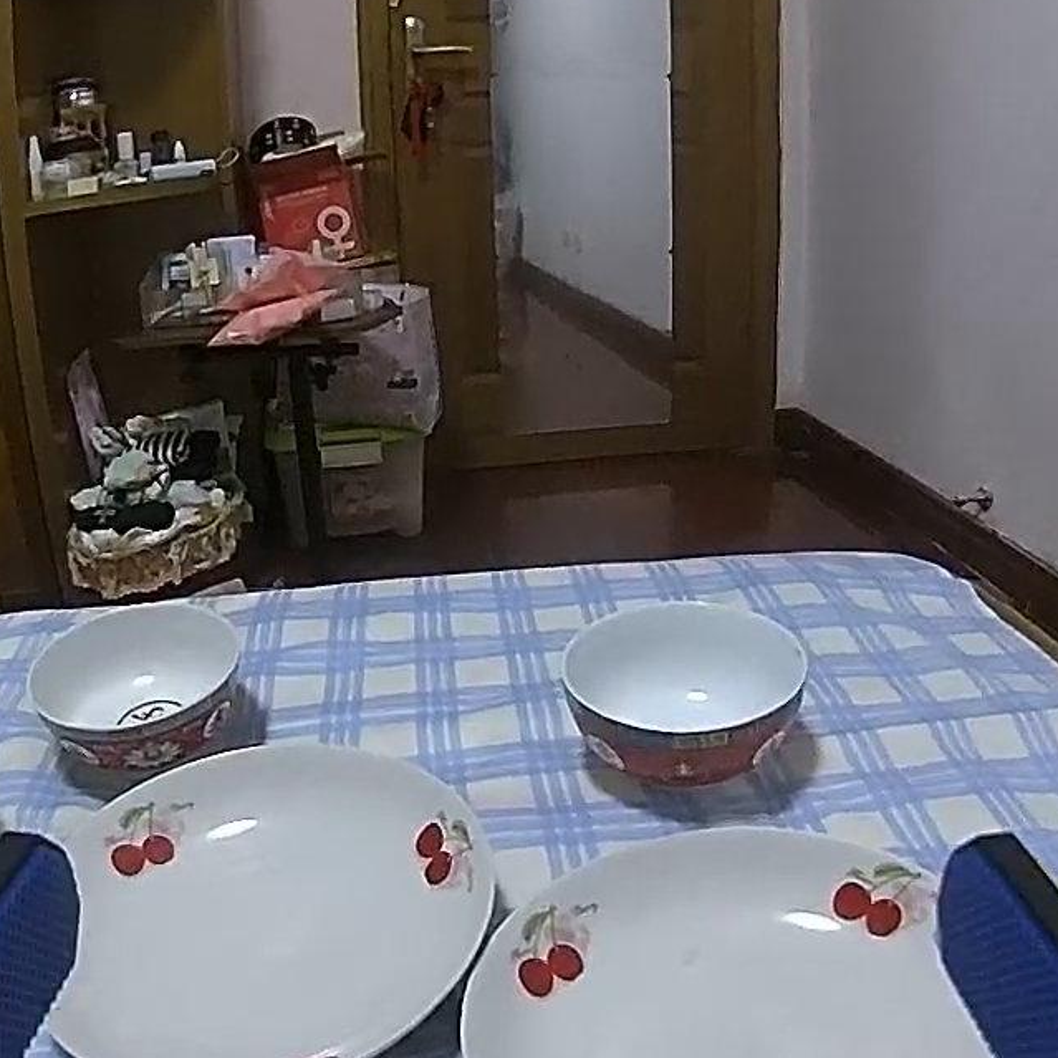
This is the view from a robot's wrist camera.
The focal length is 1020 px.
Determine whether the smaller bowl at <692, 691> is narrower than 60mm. No
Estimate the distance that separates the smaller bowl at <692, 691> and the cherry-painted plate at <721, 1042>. 193mm
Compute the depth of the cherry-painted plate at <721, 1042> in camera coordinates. 313mm
